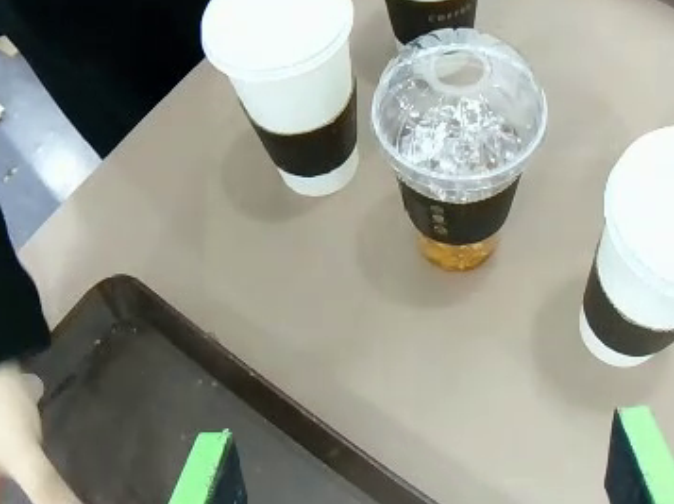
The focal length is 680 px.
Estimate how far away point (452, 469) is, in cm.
40.3
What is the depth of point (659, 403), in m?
0.397
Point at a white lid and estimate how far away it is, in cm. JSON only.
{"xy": [278, 17], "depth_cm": 37.4}
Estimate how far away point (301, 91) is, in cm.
39.0
